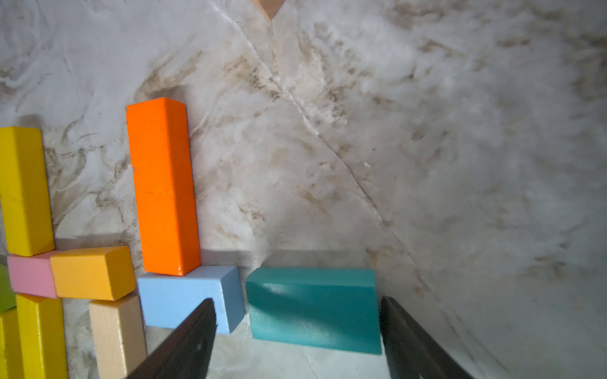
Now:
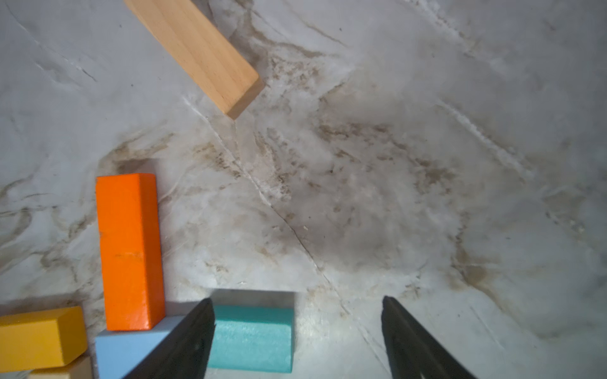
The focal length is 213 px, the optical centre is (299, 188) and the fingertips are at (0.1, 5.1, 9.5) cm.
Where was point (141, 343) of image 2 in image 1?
[177, 289]
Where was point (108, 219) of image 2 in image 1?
[139, 152]
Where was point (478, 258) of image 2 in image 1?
out of view
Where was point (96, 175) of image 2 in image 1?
[127, 104]
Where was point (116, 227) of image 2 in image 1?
[146, 160]
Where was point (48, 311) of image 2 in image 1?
[101, 248]
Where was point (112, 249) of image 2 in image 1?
[144, 186]
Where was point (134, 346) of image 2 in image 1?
[170, 291]
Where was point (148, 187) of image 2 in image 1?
[175, 114]
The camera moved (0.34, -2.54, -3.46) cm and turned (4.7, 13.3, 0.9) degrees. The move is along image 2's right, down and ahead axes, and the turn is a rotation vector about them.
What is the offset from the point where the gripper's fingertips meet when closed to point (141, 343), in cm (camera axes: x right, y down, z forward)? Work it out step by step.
In image 1: (177, 289)
Lens distortion: small
With the camera's turn undone = (177, 289) rotated by (-4.7, -13.3, -0.9) degrees = (93, 337)
Parallax in x = 93 - 141 = -48 px
Pixels from centre = 93 - 299 = -206 px
Depth = (focal length · move right - pixels from centre · move ahead) / parallax = (213 · 0.34 - (-206) · (-3.46)) / (-48) = (72.42 - 712.76) / (-48) = -640.34 / (-48) = 13.3 cm
Right of the camera ≈ -9.9 cm
Down from the camera ≈ 9.0 cm
From the fingertips = (right, down, depth) - fingertips = (-9.9, 9.0, 13.3) - (0.1, 5.1, 9.5) = (-10.0, 3.9, 3.8) cm
Between the fingers? no
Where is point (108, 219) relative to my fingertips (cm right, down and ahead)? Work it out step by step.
In image 1: (139, 152)
Lens distortion: small
With the camera's turn undone = (139, 152) rotated by (-4.7, -13.3, -0.9) degrees = (45, 167)
Parallax in x = 45 - 108 = -63 px
Pixels from centre = 45 - 299 = -254 px
Depth = (focal length · move right - pixels from centre · move ahead) / parallax = (213 · 0.34 - (-254) · (-3.46)) / (-63) = (72.42 - 878.84) / (-63) = -806.42 / (-63) = 12.8 cm
Right of the camera = (x - centre x) · depth / focal length = (108 - 299) · 12.8 / 213 = -11.5 cm
Down from the camera = (y - centre y) · depth / focal length = (219 - 188) · 12.8 / 213 = 1.9 cm
From the fingertips = (right, down, depth) - fingertips = (-11.5, 1.9, 12.8) - (0.1, 5.1, 9.5) = (-11.6, -3.2, 3.3) cm
Between the fingers? no
